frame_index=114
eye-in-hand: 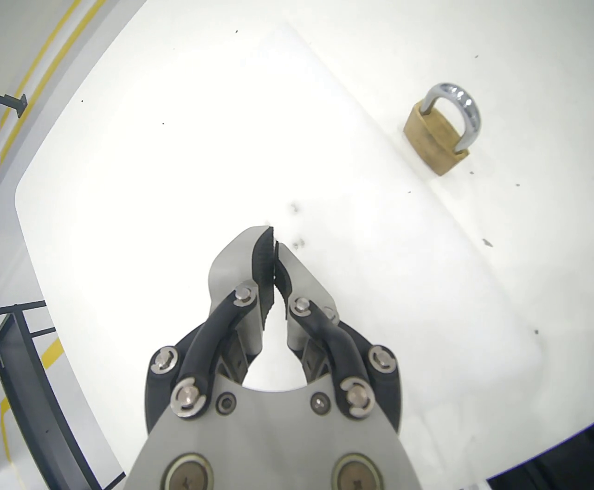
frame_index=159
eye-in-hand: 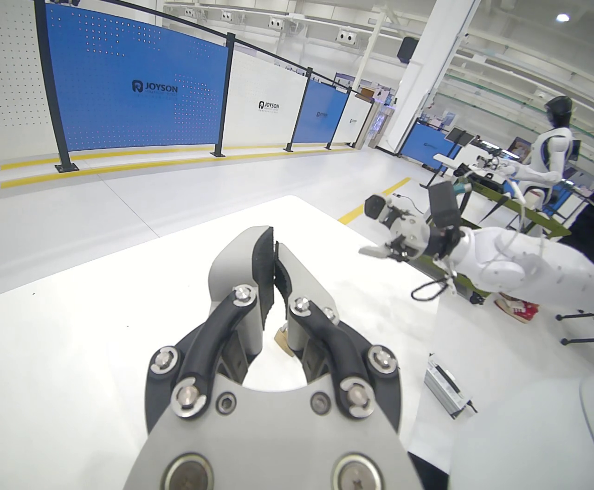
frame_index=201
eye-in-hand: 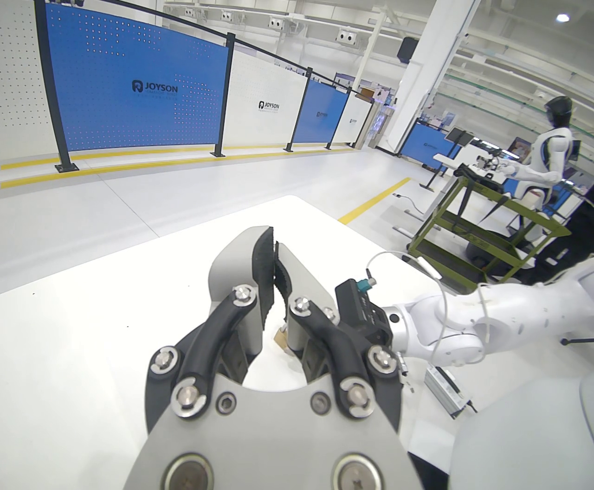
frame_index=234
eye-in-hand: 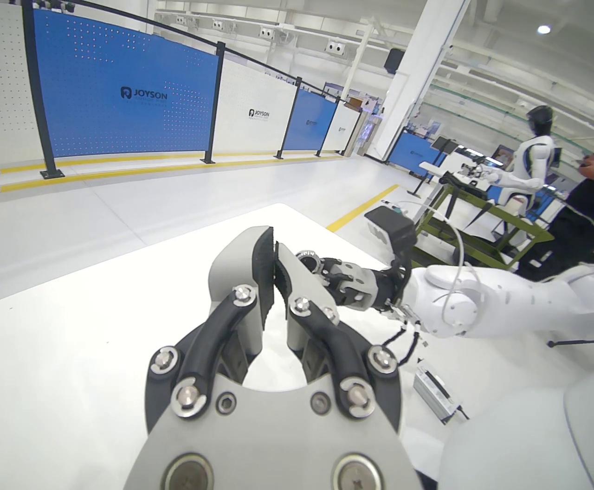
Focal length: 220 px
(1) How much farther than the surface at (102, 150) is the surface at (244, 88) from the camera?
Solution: ~27.4 inches
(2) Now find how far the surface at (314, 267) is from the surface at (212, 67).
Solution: ~99.2 inches
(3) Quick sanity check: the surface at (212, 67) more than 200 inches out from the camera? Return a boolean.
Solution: False
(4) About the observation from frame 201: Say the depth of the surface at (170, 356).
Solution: ~2.9 inches
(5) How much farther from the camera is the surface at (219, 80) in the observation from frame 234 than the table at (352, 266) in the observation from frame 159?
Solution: 60.4 inches
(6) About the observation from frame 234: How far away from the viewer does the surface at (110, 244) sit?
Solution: ~48.3 inches
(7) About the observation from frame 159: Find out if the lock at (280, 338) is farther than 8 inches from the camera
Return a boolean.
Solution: True
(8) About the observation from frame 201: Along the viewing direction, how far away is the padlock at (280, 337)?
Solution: ~14.7 inches
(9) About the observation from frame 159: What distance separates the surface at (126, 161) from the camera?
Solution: ~72.4 inches
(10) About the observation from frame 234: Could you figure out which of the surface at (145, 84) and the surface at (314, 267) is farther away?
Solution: The surface at (145, 84)
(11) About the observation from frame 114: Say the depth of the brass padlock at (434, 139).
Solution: ~5.3 inches
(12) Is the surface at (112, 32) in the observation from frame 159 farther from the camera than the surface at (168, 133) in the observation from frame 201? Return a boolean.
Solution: False
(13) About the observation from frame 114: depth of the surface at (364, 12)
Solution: ~6.7 inches
